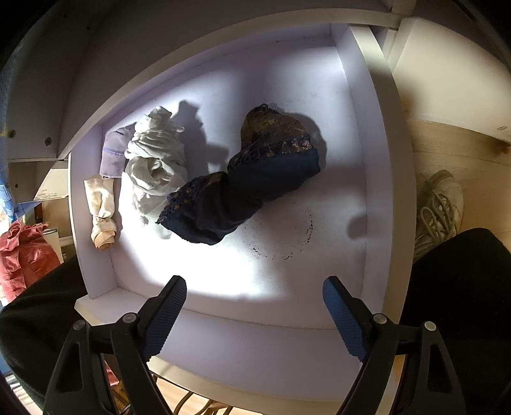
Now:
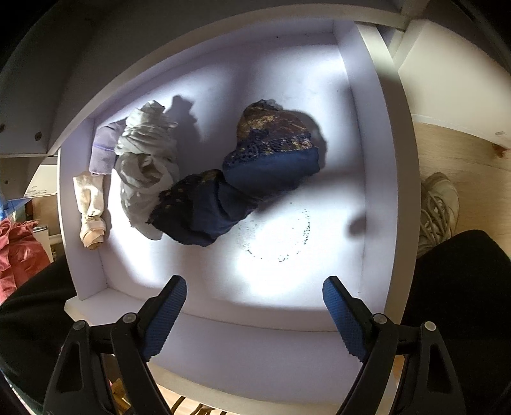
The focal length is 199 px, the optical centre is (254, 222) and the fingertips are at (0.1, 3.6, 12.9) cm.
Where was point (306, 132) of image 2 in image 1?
[305, 133]
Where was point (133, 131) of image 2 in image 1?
[142, 136]
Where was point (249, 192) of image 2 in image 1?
[252, 193]
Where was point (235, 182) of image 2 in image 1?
[239, 184]
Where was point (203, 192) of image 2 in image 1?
[209, 194]
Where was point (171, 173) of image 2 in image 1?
[179, 176]
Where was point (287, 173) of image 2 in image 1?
[288, 175]
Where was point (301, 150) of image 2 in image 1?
[301, 151]
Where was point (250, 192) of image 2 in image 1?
[254, 194]
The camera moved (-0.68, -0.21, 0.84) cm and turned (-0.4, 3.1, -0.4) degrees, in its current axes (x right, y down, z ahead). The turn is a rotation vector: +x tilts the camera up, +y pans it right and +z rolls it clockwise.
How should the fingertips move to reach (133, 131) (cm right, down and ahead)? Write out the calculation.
In image 1: (142, 136)
Lens distortion: too large to triangulate
Depth by eye: about 16.5 cm
Right of the camera: about -12.8 cm
Down from the camera: about -9.6 cm
Offset = (right, down, depth) - fingertips = (-12.8, -9.6, 16.5) - (0.1, 3.6, 12.9) = (-12.9, -13.2, 3.6) cm
Between the fingers? no
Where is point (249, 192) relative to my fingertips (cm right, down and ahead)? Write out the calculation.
In image 1: (252, 193)
Lens distortion: small
Without the rotation = (252, 193) rotated by (0.4, -3.1, 0.4) degrees = (241, 191)
Parallax in x = 241 - 249 = -8 px, too small to triangulate
Depth by eye: about 17.0 cm
Right of the camera = (x - centre x) * depth / focal length = (249 - 254) * 17.0 / 199 = -0.4 cm
Down from the camera = (y - centre y) * depth / focal length = (192 - 222) * 17.0 / 199 = -2.6 cm
Offset = (right, down, depth) - fingertips = (-0.4, -2.6, 17.0) - (0.1, 3.6, 12.9) = (-0.5, -6.2, 4.1) cm
Between the fingers? no
